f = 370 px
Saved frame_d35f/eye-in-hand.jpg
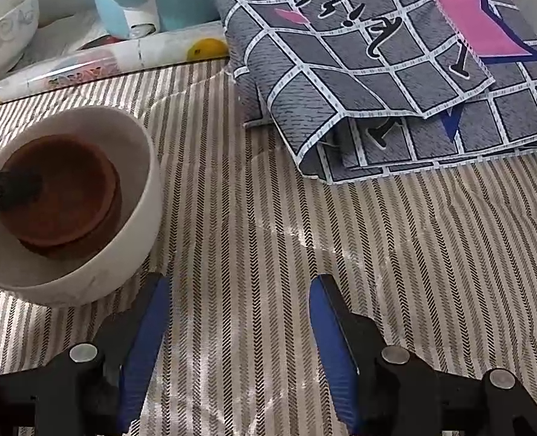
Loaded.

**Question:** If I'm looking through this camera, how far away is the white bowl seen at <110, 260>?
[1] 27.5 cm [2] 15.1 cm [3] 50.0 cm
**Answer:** 2

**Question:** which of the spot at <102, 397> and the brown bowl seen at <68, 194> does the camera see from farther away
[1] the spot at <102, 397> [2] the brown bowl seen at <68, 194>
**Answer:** 2

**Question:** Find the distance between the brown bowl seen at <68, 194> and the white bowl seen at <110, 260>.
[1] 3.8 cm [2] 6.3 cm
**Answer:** 2

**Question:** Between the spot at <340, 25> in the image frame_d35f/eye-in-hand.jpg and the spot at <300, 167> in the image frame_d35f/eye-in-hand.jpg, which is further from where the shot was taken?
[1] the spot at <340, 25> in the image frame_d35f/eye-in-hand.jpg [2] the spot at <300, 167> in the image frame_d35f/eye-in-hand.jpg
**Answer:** 1

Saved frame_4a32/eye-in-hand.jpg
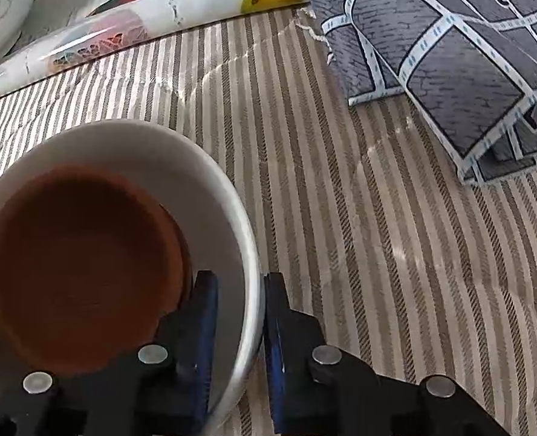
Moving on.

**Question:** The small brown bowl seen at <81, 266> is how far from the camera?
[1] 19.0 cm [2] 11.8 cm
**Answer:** 2

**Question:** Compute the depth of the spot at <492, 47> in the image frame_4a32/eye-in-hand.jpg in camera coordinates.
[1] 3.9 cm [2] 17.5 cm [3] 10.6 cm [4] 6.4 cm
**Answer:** 3

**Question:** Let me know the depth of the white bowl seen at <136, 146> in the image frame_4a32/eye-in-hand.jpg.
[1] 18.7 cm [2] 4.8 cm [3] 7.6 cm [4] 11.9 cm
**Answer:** 4

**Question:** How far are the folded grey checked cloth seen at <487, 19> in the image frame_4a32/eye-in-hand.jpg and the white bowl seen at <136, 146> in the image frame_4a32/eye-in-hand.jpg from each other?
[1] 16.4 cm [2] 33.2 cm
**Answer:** 1

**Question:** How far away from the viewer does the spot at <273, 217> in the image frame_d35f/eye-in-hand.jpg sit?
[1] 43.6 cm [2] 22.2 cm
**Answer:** 2

